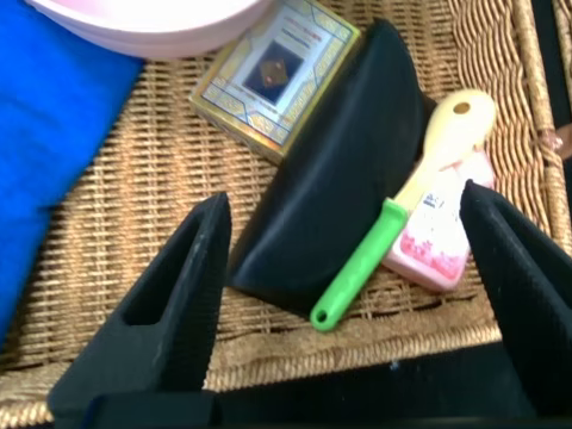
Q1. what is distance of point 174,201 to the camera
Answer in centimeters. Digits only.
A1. 22.7

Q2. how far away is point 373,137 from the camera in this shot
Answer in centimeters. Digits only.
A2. 21.5

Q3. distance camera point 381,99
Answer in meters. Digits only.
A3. 0.218

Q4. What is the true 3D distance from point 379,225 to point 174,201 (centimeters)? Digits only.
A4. 11.8

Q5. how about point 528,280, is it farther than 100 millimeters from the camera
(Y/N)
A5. N

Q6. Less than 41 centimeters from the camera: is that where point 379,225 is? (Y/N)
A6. Y

